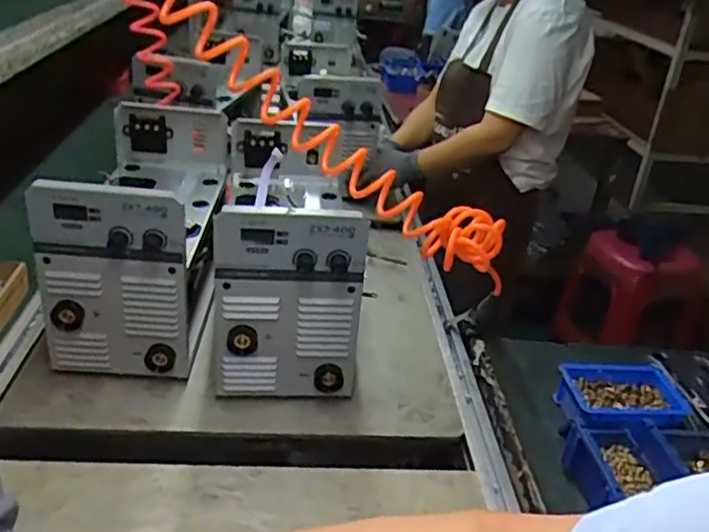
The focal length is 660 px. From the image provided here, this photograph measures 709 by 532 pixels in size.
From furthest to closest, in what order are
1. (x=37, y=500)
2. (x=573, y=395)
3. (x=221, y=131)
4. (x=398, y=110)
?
1. (x=398, y=110)
2. (x=221, y=131)
3. (x=573, y=395)
4. (x=37, y=500)

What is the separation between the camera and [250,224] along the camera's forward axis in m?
0.767

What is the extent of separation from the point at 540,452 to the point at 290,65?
1.291 meters

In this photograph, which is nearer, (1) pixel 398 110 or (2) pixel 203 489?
(2) pixel 203 489

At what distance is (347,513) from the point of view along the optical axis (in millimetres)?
739

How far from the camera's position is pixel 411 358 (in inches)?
41.02

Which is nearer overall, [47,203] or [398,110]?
[47,203]

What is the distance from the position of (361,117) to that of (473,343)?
26.17 inches

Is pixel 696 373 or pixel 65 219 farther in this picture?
pixel 696 373

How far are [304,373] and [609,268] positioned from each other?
1546mm

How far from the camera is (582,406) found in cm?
86.0

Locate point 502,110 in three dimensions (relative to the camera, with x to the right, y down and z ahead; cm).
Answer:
(31.1, -32.6, 138.4)

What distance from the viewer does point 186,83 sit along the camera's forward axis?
4.673ft

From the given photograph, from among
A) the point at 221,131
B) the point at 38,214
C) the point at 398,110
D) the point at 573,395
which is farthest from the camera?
the point at 398,110

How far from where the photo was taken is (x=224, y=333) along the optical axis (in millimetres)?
845

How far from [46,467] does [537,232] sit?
7.530 feet

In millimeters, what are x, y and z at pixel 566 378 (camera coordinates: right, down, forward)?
(287, 152, 896)

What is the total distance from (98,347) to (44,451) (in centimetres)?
14.5

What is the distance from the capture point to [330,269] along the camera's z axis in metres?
0.797

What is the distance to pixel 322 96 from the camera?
4.777 ft

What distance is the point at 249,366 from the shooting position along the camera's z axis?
33.83 inches

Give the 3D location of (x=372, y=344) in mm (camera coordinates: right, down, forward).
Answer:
(27, 119, 1003)

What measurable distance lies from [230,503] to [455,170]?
3.186ft
